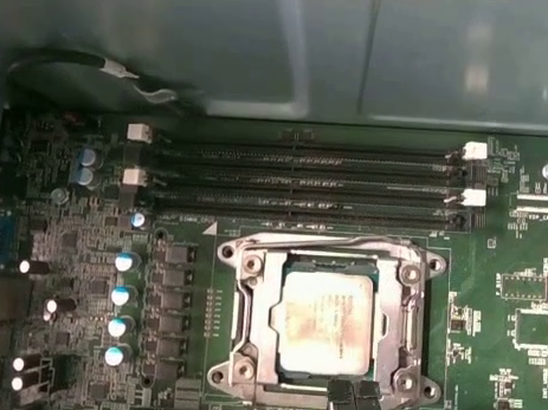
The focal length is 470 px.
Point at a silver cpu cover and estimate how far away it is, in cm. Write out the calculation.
Pixel: (342, 313)
Edge pixels: (234, 318), (421, 325)
Span in pixels = √((421 − 234)² + (325 − 318)²) = 187 px
True span ≈ 8.2 cm
Distance = focal length × true span ÷ span in pixels = 470 × 8.2 ÷ 187 = 20.6 cm
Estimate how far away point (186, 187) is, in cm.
21.6
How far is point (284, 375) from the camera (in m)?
0.205
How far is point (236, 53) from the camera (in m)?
0.165
